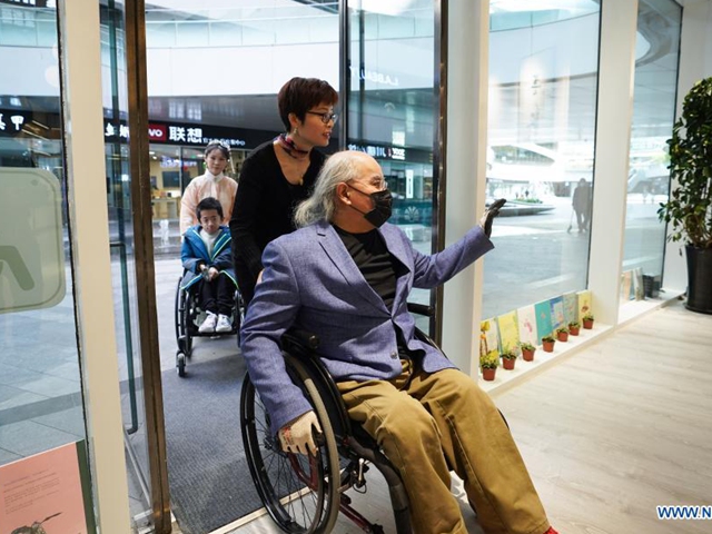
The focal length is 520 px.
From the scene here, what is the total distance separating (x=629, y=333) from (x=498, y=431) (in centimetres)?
336

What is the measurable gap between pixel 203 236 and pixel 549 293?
2.62 metres

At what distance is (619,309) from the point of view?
15.2ft

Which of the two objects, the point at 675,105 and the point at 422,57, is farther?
the point at 675,105

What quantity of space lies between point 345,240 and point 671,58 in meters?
5.43

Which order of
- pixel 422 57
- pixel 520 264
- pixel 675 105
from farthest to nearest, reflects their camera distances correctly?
pixel 675 105 > pixel 520 264 > pixel 422 57

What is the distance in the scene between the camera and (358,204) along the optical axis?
5.48 ft

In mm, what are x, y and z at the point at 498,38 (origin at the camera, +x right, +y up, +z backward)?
(916, 1470, -3371)

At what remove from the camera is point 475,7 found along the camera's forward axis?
2.37 m

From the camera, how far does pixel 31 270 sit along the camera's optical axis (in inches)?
50.3

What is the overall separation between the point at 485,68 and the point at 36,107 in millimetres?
1879

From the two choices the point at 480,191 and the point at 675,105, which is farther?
the point at 675,105

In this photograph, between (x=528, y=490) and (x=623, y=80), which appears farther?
(x=623, y=80)

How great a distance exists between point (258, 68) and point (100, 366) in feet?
17.9

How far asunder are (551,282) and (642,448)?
1.85m

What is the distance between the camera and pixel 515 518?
4.73 feet

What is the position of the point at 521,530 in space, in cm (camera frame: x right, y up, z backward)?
(45, -72, -144)

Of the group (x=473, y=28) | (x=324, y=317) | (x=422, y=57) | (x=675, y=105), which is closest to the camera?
(x=324, y=317)

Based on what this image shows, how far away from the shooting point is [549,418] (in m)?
2.69

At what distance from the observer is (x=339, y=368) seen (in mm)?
1554

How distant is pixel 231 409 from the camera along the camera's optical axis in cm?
271

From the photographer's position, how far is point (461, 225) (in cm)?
252

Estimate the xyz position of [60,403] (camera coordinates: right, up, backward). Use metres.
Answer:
(-0.80, -0.37, -1.37)
